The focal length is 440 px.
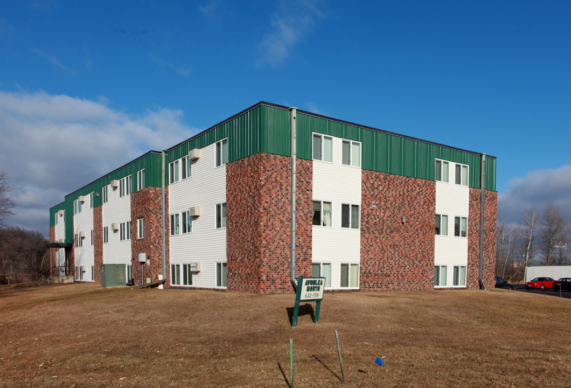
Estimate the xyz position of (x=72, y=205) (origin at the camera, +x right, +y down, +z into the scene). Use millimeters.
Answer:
(-23310, 1270, 48000)

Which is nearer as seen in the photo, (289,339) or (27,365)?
(27,365)

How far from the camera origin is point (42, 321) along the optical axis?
15133 millimetres

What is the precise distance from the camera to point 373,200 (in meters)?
23.4

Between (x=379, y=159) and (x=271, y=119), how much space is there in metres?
6.93

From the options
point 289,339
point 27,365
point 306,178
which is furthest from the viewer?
point 306,178

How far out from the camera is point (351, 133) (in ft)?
74.7

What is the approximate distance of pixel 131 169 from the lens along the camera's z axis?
106 feet

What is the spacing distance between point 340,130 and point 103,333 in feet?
48.1

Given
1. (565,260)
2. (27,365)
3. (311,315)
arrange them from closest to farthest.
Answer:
(27,365) → (311,315) → (565,260)

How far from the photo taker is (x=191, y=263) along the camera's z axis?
24.6 m

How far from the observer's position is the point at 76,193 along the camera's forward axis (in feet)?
153

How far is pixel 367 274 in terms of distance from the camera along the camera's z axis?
902 inches

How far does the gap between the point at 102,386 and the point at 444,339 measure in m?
8.33

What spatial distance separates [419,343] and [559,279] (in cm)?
3691

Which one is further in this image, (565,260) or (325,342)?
(565,260)

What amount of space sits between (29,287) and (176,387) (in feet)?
124

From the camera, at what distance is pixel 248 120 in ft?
68.3

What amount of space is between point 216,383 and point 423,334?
22.1 feet

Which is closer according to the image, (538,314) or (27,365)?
(27,365)

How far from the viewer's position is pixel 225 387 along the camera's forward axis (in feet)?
24.4

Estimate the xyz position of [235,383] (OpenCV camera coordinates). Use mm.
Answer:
(-868, 3307, 7621)

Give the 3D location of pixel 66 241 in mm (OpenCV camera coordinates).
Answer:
(-24582, 5291, 49125)
